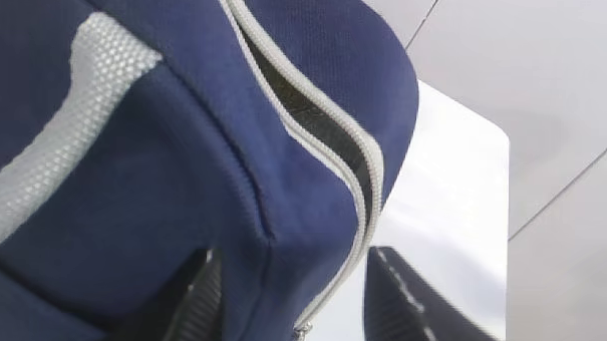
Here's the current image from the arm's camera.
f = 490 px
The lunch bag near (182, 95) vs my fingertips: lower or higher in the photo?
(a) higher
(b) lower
a
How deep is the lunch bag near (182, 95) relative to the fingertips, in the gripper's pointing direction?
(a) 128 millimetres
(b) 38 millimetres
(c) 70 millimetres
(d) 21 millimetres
d
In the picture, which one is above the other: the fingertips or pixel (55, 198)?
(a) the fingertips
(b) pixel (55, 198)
b
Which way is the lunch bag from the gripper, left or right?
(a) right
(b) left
b
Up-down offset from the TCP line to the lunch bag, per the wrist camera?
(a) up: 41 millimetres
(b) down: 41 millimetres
a
